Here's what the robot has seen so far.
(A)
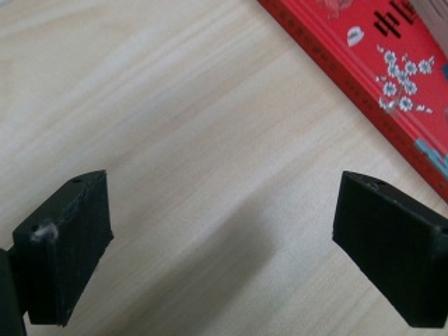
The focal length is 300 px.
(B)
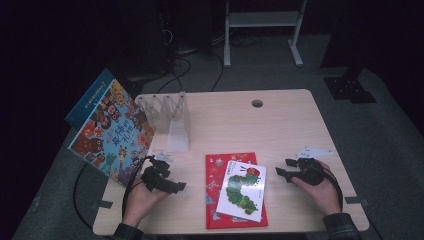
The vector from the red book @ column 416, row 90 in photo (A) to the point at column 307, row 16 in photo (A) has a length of 6 cm.
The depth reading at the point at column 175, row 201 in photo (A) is 12 cm.
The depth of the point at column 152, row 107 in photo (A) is 13 cm.
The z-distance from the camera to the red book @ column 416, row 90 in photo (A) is 16 cm.
